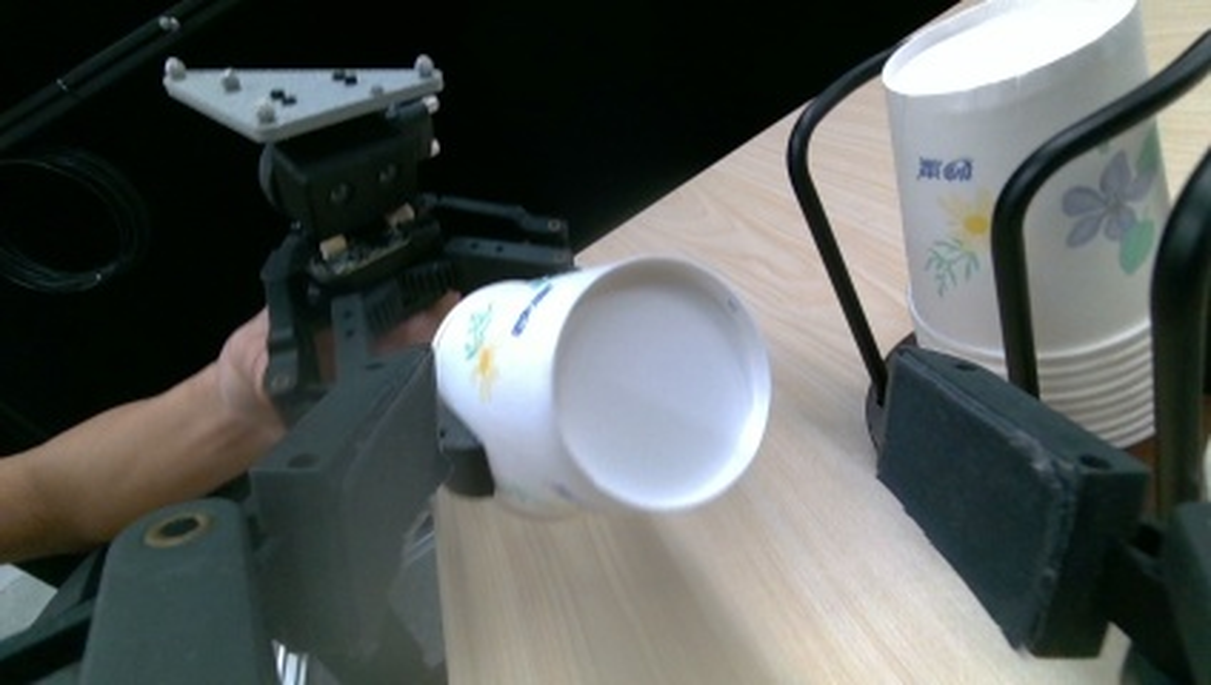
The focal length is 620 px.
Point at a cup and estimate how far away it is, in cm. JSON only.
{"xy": [604, 363], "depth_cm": 12.4}
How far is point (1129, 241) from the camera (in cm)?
15.4
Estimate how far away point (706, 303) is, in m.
0.14
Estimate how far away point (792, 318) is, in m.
0.32
